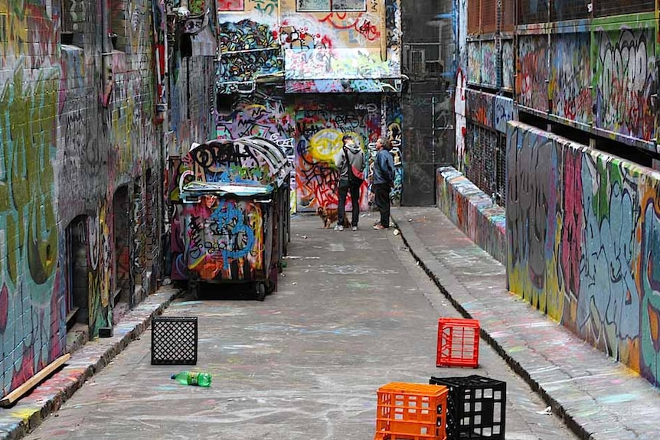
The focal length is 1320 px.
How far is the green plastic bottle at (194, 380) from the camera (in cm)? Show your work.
Opposite edges: (171, 376), (212, 381)
Physical size ≈ 37.8 cm
Size in the image = √((212 − 171)² + (381 − 376)²) = 41 px
Distance = focal length × physical size / size in the image = 1320 × 37.8 / 41 = 1217.0 cm
